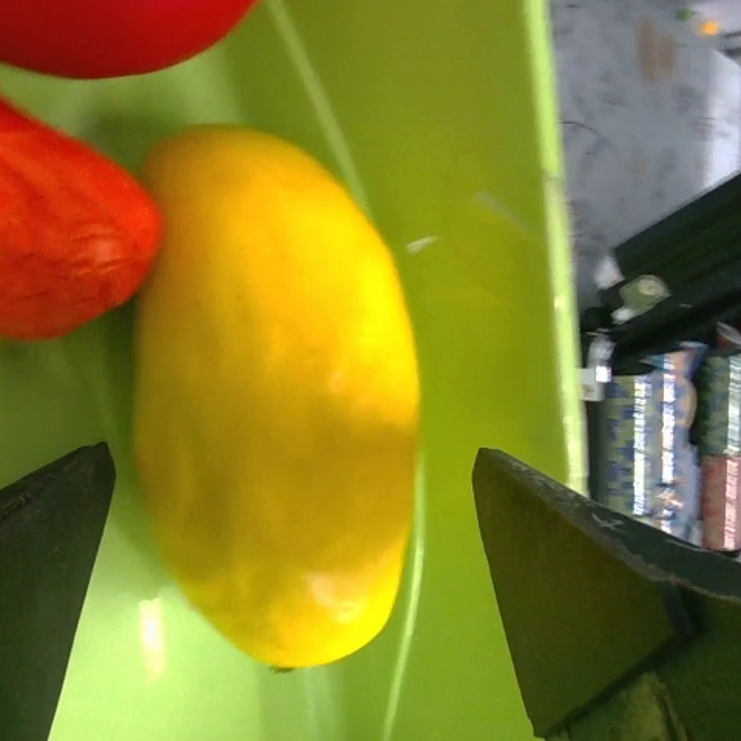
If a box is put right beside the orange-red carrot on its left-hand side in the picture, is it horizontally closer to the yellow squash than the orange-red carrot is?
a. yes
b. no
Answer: b
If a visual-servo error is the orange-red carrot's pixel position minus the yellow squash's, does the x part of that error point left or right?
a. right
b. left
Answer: b
